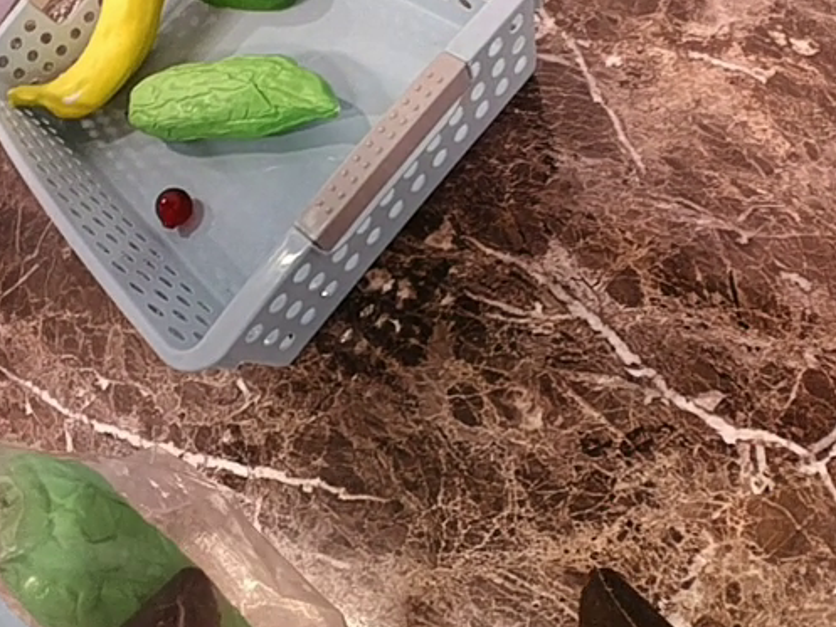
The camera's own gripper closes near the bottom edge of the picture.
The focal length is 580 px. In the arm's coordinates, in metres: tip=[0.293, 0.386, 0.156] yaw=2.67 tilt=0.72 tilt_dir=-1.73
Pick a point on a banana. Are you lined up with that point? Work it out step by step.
Banana: at (118, 47)
Going straight down, the gripper lands at: (490, 511)
Error right in the picture: about -0.188 m
Error up in the picture: about 0.240 m
Picture right, in the arm's axes = (cos(yaw), sin(yaw)) = (cos(2.67), sin(2.67)) = (-0.891, 0.454)
Picture up, in the arm's axes = (-sin(yaw), cos(yaw)) = (-0.454, -0.891)
Move = error right * picture right + error up * picture up = -0.188 * (-0.891, 0.454) + 0.240 * (-0.454, -0.891) = (0.059, -0.299) m
Goal = tip + move = (0.293, 0.386) + (0.059, -0.299) = (0.352, 0.087) m
Length of the move = sqrt(0.059^2 + (-0.299)^2) = 0.305 m
Lined up (within 0.02 m)? 0.305 >= 0.02, so no
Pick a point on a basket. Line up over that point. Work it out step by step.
Basket: at (414, 22)
Going straight down, the gripper lands at: (490, 511)
Error right in the picture: about -0.027 m
Error up in the picture: about 0.245 m
Picture right, in the arm's axes = (cos(yaw), sin(yaw)) = (cos(2.67), sin(2.67)) = (-0.891, 0.454)
Picture up, in the arm's axes = (-sin(yaw), cos(yaw)) = (-0.454, -0.891)
Move = error right * picture right + error up * picture up = -0.027 * (-0.891, 0.454) + 0.245 * (-0.454, -0.891) = (-0.087, -0.231) m
Goal = tip + move = (0.293, 0.386) + (-0.087, -0.231) = (0.206, 0.155) m
Length of the move = sqrt((-0.087)^2 + (-0.231)^2) = 0.247 m
Lined up before moving (within 0.02 m)? 0.247 >= 0.02, so no
